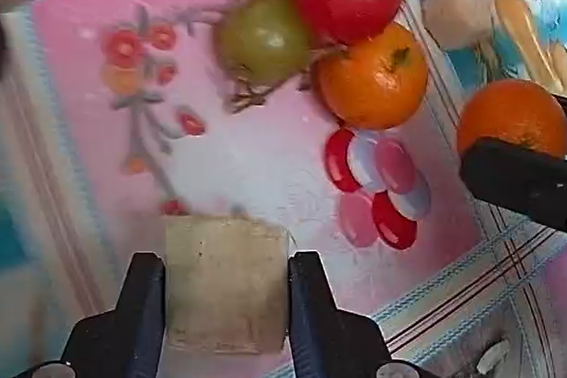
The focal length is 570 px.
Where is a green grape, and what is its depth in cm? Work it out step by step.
Location: (266, 37)
Endpoints: (239, 3), (281, 87)
Size in pixels = sqrt((281 - 239)**2 + (87 - 3)**2) = 94 px
Physical size ~ 2.7 cm
Distance from the camera = focal length * physical size / size in pixels = 570 * 2.7 / 94 = 16.4 cm
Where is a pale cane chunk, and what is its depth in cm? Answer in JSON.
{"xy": [225, 297], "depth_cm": 12.6}
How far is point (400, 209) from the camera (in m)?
0.18
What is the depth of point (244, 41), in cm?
16.2
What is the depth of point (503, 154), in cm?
13.9
